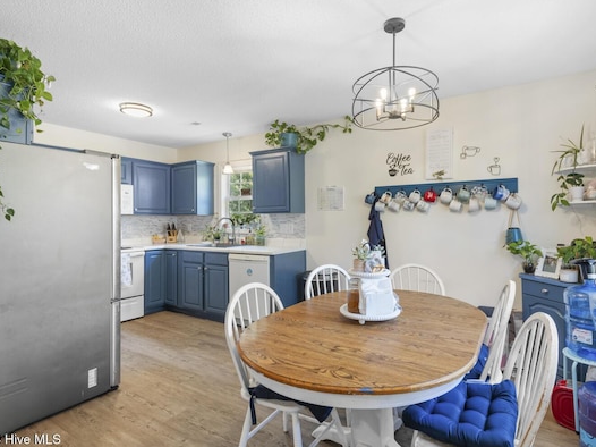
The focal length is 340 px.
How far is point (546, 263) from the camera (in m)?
2.68
